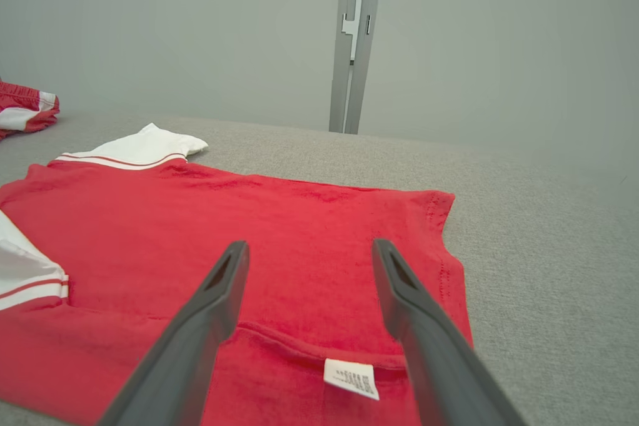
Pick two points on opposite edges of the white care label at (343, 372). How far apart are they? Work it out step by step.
Real size ≈ 2.6 cm
Opposite edges: (324, 366), (374, 383)
Apparent size = √((374 - 324)² + (383 - 366)²) = 53 px
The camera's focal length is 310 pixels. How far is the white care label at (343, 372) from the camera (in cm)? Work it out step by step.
Distance from the camera = focal length · real size / apparent size = 310 · 2.6 / 53 = 15.2 cm
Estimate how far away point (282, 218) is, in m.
0.281
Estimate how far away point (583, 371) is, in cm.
18.8
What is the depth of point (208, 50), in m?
0.721
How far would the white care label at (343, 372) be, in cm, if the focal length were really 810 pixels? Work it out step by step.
Distance from the camera = focal length · real size / apparent size = 810 · 2.6 / 53 = 39.7 cm
